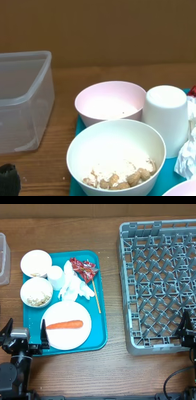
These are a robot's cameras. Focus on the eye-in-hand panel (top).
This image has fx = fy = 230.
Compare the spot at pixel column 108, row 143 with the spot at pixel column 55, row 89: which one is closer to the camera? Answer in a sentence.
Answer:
In the comparison between the spot at pixel column 108, row 143 and the spot at pixel column 55, row 89, the closer to the camera is the spot at pixel column 108, row 143.
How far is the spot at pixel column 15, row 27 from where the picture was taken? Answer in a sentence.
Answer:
The depth of the spot at pixel column 15, row 27 is 59.3 centimetres.
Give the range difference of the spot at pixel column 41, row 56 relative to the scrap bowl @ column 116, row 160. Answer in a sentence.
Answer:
The additional distance from the camera to the spot at pixel column 41, row 56, beyond the scrap bowl @ column 116, row 160, is 13.5 centimetres.
